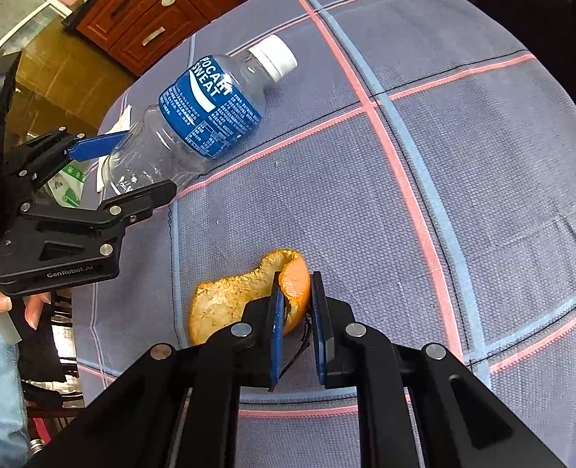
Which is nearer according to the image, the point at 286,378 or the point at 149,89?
the point at 286,378

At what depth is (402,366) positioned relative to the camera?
0.065 meters

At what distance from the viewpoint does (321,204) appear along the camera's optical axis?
0.145 m

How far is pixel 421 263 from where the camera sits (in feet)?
0.373

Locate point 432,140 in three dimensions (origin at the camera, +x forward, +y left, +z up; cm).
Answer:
(12.3, -8.1, 5.1)

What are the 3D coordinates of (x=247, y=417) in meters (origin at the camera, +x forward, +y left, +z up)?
(0.133, 0.026, -0.116)

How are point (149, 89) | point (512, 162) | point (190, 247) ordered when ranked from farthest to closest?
point (149, 89) → point (190, 247) → point (512, 162)

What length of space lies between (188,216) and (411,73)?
0.633ft

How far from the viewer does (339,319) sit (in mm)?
85

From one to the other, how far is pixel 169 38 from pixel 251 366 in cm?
122.6

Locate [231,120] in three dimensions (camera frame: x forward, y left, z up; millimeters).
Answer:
(153, 36, 72)

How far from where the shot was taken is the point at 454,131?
4.63 inches

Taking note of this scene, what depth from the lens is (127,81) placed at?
0.904 meters

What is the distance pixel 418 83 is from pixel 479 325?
0.147 m

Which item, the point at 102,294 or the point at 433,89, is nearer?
the point at 433,89

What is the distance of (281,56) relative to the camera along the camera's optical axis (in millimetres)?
148

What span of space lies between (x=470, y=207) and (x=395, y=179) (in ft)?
0.143

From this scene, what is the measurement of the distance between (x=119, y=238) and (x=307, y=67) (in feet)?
0.613

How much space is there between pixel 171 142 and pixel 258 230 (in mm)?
90

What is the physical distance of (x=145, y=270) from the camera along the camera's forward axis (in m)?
0.205

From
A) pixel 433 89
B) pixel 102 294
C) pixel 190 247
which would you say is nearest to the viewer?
pixel 433 89

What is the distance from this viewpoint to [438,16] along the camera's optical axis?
0.435ft
